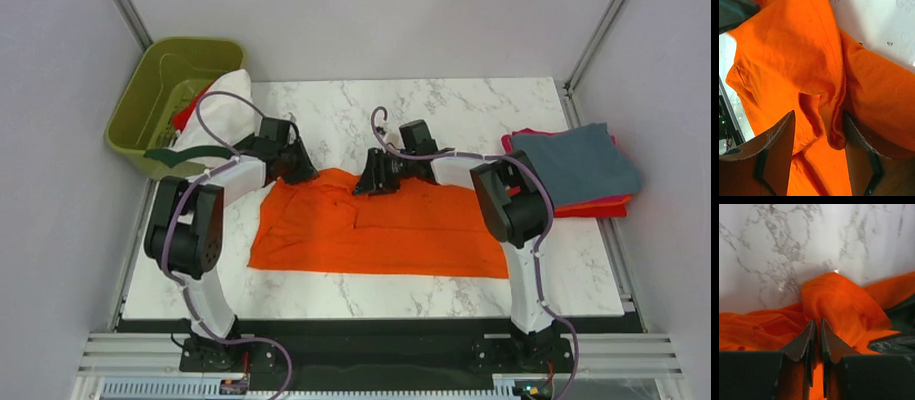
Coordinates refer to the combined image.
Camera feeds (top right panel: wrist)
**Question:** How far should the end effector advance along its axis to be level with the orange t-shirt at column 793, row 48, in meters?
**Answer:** 0.037 meters

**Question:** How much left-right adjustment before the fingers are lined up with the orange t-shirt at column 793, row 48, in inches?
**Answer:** 0.7 inches to the left

